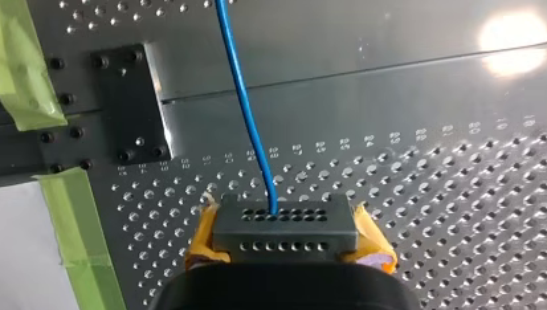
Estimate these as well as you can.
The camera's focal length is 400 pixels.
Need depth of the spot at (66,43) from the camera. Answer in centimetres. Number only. 33.8
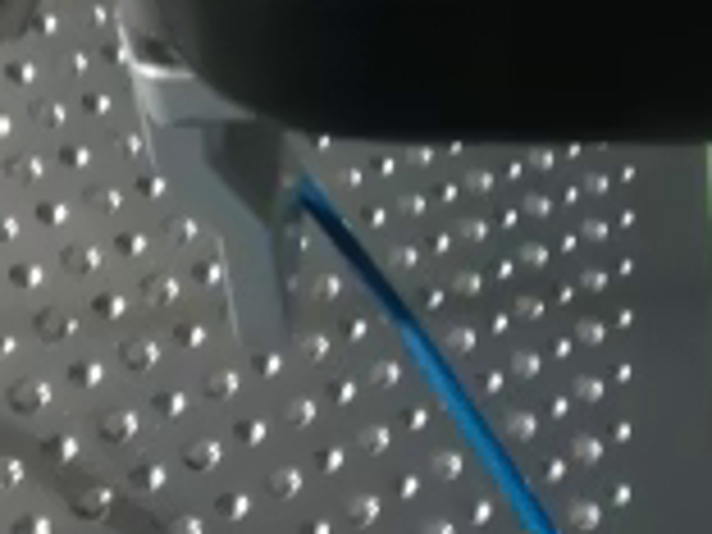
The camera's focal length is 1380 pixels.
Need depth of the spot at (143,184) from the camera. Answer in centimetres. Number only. 35.9
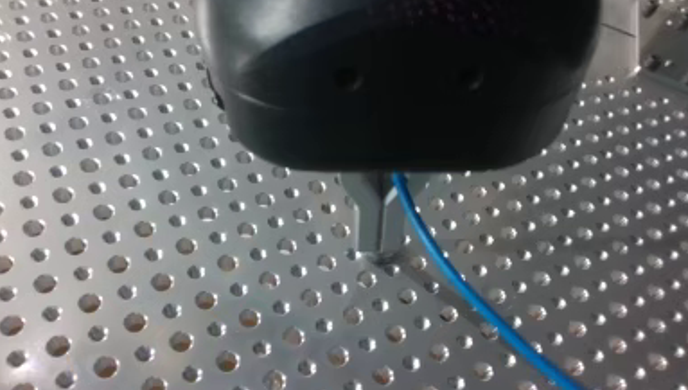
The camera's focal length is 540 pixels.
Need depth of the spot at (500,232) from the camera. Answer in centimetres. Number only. 28.3
